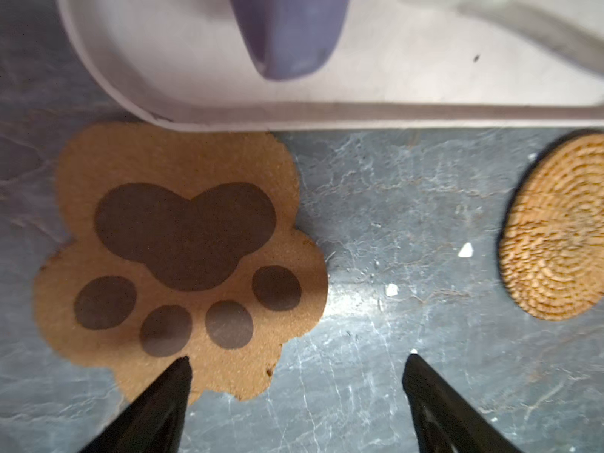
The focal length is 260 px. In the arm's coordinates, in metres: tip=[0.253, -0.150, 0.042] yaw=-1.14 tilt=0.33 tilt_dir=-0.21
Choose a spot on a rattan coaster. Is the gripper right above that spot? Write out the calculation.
Rattan coaster: at (573, 227)
Spot straight below the gripper: (282, 324)
Gap right in the image: about 0.176 m
Gap up in the image: about 0.037 m
Image right, in the arm's axes = (cos(yaw), sin(yaw)) = (cos(-1.14), sin(-1.14)) = (0.418, -0.909)
Image up, in the arm's axes = (-sin(yaw), cos(yaw)) = (0.909, 0.418)
Move = gap right * image right + gap up * image up = 0.176 * (0.418, -0.909) + 0.037 * (0.909, 0.418) = (0.107, -0.145) m
New position = tip + move = (0.253, -0.150) + (0.107, -0.145) = (0.360, -0.295) m
Distance to move = sqrt(0.107^2 + (-0.145)^2) = 0.180 m
Lined up (within 0.02 m)? 0.180 >= 0.02, so no
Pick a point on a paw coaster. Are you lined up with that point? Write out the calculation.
Paw coaster: at (180, 259)
Spot straight below the gripper: (282, 324)
Gap right in the image: about -0.043 m
Gap up in the image: about 0.033 m
Image right, in the arm's axes = (cos(yaw), sin(yaw)) = (cos(-1.14), sin(-1.14)) = (0.418, -0.909)
Image up, in the arm's axes = (-sin(yaw), cos(yaw)) = (0.909, 0.418)
Move = gap right * image right + gap up * image up = -0.043 * (0.418, -0.909) + 0.033 * (0.909, 0.418) = (0.012, 0.053) m
New position = tip + move = (0.253, -0.150) + (0.012, 0.053) = (0.265, -0.097) m
Distance to move = sqrt(0.012^2 + 0.053^2) = 0.054 m
Lined up (within 0.02 m)? 0.054 >= 0.02, so no
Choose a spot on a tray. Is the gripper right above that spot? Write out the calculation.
Tray: at (329, 122)
Spot straight below the gripper: (282, 324)
Gap right in the image: about 0.018 m
Gap up in the image: about 0.085 m
Image right, in the arm's axes = (cos(yaw), sin(yaw)) = (cos(-1.14), sin(-1.14)) = (0.418, -0.909)
Image up, in the arm's axes = (-sin(yaw), cos(yaw)) = (0.909, 0.418)
Move = gap right * image right + gap up * image up = 0.018 * (0.418, -0.909) + 0.085 * (0.909, 0.418) = (0.085, 0.019) m
New position = tip + move = (0.253, -0.150) + (0.085, 0.019) = (0.338, -0.131) m
Distance to move = sqrt(0.085^2 + 0.019^2) = 0.087 m
Lined up (within 0.02 m)? 0.087 >= 0.02, so no
